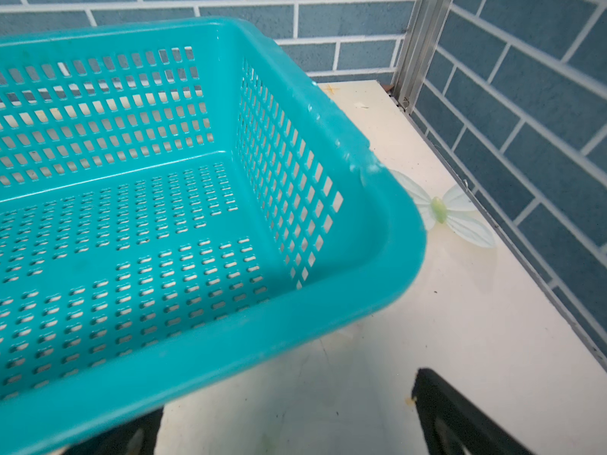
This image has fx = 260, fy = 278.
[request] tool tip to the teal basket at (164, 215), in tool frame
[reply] 4.3 in to the left / 0.0 in up / 5.9 in forward.
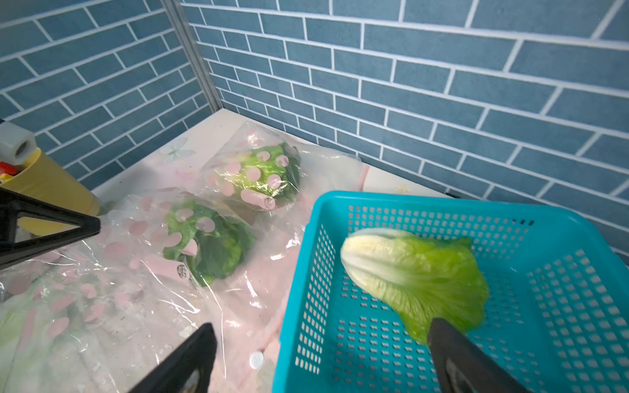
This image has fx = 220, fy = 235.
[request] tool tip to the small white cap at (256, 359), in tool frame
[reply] 3.4 in to the left / 9.2 in down / 4.8 in forward.
